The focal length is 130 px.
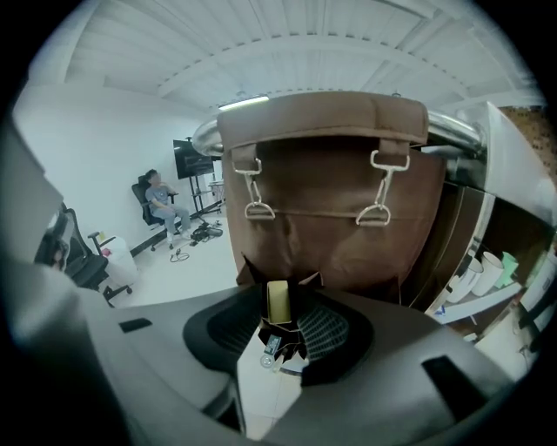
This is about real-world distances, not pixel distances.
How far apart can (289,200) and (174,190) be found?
3.00m

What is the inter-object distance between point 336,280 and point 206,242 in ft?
7.90

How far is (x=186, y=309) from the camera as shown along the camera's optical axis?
0.182ft

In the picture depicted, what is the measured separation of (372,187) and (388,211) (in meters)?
0.02

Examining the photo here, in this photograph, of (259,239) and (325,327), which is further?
(259,239)

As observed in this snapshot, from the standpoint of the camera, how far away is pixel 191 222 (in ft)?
9.34

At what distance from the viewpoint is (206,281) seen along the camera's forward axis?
52.85 inches

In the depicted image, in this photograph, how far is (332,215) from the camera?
121 millimetres

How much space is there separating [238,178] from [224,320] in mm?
137

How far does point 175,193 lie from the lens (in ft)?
7.16

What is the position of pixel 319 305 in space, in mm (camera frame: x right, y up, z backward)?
(27, -56, -74)

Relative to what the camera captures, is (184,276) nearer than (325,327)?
No

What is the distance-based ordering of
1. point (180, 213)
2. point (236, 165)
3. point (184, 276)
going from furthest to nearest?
point (180, 213) > point (184, 276) > point (236, 165)

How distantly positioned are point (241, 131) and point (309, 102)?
2.08 inches

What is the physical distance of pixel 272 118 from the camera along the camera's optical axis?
0.252ft

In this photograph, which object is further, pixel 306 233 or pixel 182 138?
pixel 182 138

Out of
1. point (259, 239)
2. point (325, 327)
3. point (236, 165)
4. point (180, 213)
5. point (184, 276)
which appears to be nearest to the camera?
point (325, 327)

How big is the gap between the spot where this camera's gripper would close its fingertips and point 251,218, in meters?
0.07

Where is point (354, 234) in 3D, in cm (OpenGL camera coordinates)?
(7.8, -1.5, -12.2)

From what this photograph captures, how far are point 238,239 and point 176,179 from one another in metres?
3.36

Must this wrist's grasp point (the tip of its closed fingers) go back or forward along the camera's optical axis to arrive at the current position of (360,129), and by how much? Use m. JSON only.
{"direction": "back", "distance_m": 0.044}

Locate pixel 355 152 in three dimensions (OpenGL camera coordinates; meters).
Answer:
(0.063, 0.055, -0.090)

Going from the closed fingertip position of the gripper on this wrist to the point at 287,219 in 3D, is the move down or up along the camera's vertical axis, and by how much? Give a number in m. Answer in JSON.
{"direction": "up", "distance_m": 0.054}

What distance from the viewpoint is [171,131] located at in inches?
82.78

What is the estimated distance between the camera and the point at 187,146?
250.3cm

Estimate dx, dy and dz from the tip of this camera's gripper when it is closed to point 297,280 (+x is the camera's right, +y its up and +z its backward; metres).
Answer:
(0.034, -0.034, -0.070)

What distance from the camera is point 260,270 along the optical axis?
0.19 metres
